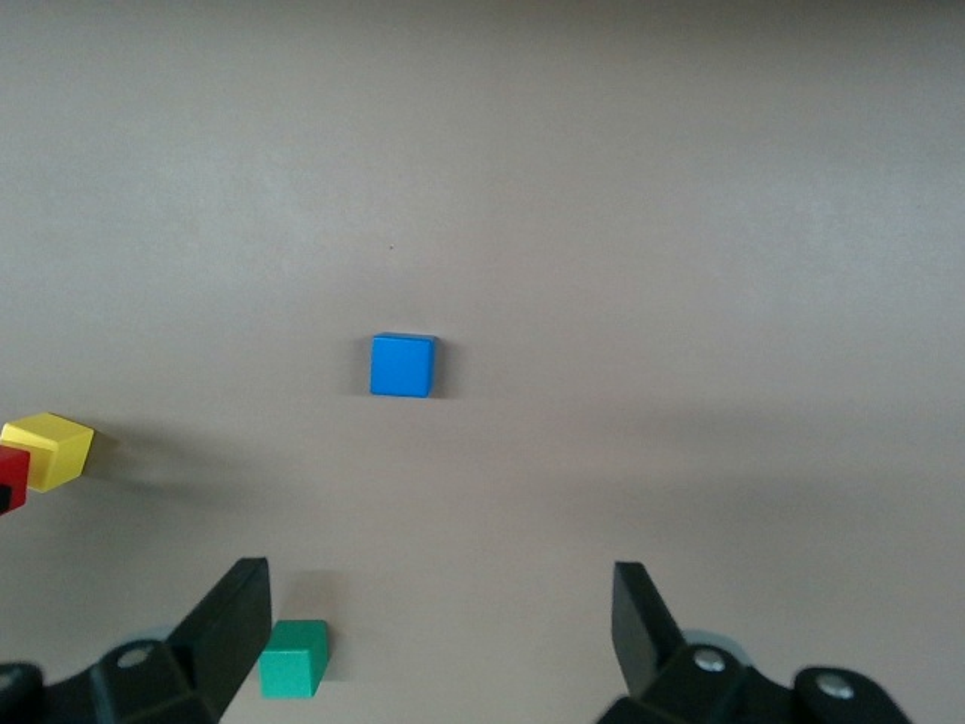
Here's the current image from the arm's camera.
Q: how should the end effector move to reach the blue block at <403, 358>, relative to itself
Answer in a sentence.
A: Reaching the blue block at <403, 358> means the fingers travel 5.6 cm to the left, 2.7 cm up and 33.3 cm forward.
